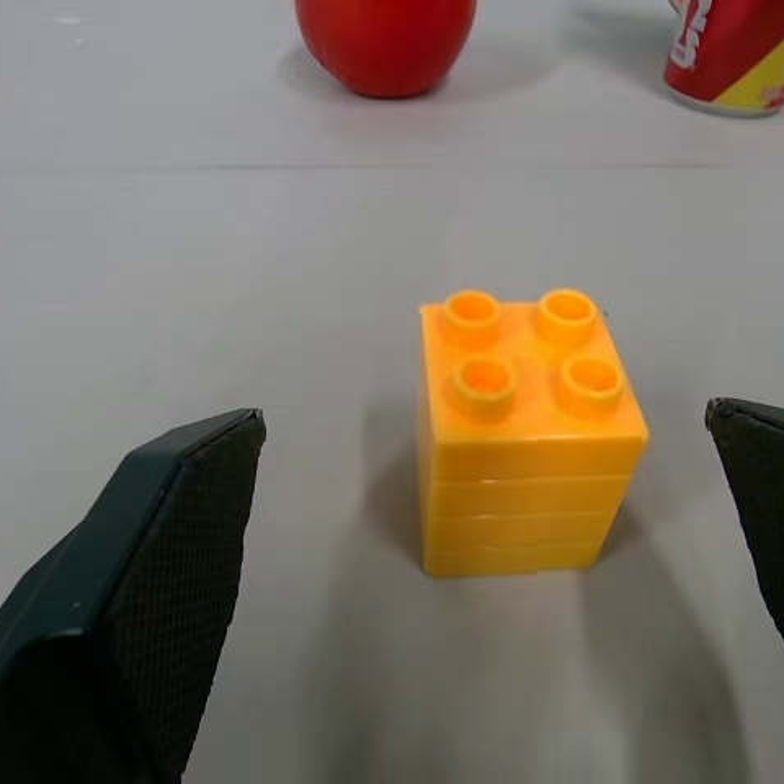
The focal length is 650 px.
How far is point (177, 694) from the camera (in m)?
0.066
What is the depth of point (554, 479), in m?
0.104
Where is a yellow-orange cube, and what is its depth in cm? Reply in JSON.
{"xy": [526, 432], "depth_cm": 9.8}
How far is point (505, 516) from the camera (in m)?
0.108
